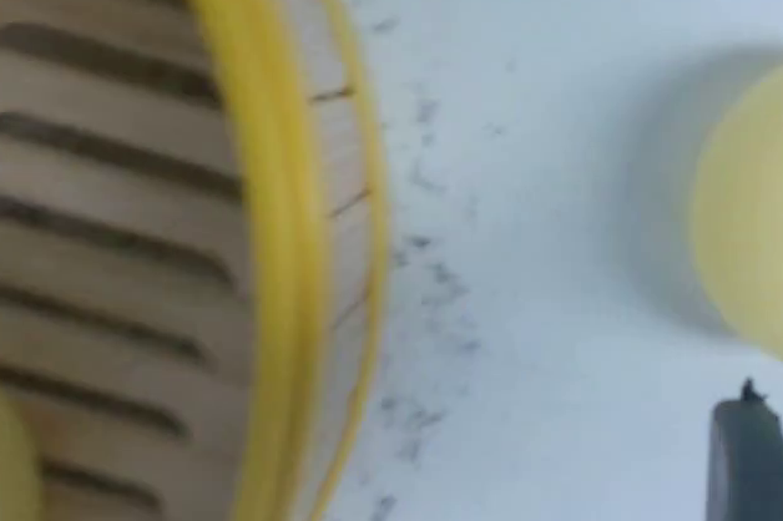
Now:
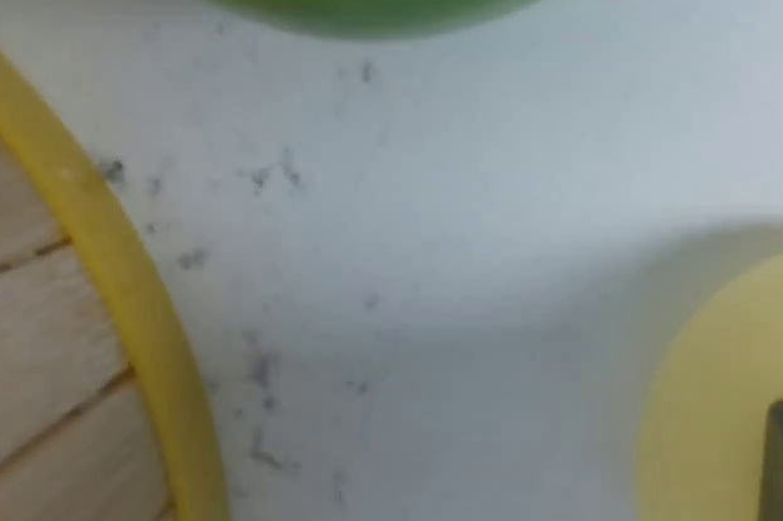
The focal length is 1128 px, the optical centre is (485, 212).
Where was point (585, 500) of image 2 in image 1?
[654, 225]
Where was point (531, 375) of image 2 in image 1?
[623, 130]
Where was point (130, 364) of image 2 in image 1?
[348, 82]
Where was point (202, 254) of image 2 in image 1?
[390, 24]
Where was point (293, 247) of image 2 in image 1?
[458, 23]
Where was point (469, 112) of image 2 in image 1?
out of view
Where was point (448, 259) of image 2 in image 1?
[570, 40]
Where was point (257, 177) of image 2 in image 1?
out of view
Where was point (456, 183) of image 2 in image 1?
out of view
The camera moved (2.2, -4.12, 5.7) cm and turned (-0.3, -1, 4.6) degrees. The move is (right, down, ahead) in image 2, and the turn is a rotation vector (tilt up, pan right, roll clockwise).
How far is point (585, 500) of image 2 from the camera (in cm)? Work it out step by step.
In image 1: (654, 225)
Lens distortion: small
Corrected for the turn = (654, 225) rotated by (0.3, 1, -4.6) degrees = (674, 205)
Shift in y = 205 - 500 = -295 px
Pixels from centre = 205 - 212 = -7 px
Depth = (focal length * move down - pixels from centre * move ahead) / shift = (1128 * (-4.12) - (-7) * 5.7) / (-295) = (-4647.36 - (-39.9)) / (-295) = -4607.46 / (-295) = 15.6 cm
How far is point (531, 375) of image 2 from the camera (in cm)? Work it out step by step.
In image 1: (623, 130)
Lens distortion: small
Corrected for the turn = (623, 130) rotated by (0.3, 1, -4.6) degrees = (636, 112)
Shift in y = 112 - 375 = -263 px
Pixels from centre = 112 - 212 = -100 px
Depth = (focal length * move down - pixels from centre * move ahead) / shift = (1128 * (-4.12) - (-100) * 5.7) / (-263) = (-4647.36 - (-570)) / (-263) = -4077.36 / (-263) = 15.5 cm
